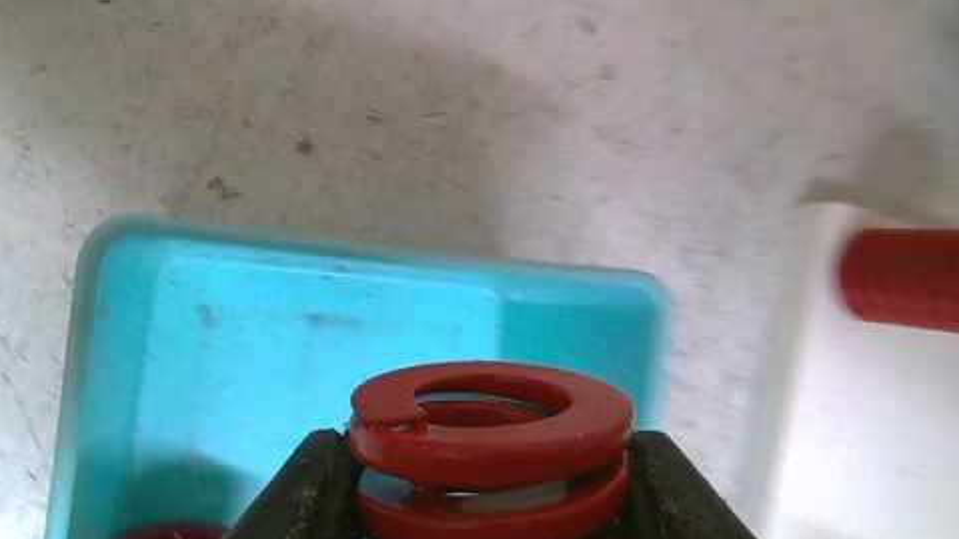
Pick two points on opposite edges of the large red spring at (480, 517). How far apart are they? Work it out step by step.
Real span ≈ 2.6 cm
Opposite edges: (360, 517), (612, 519)
Span in the image = sqrt((612 - 360)^2 + (519 - 517)^2) = 252 px
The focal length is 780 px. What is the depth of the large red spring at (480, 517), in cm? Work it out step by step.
Distance from the camera = focal length * real span / span in the image = 780 * 2.6 / 252 = 8.0 cm
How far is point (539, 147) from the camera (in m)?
0.228
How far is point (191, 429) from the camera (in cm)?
19.1
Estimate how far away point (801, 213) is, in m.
0.260
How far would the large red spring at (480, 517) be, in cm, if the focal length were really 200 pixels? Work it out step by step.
Distance from the camera = focal length * real span / span in the image = 200 * 2.6 / 252 = 2.1 cm
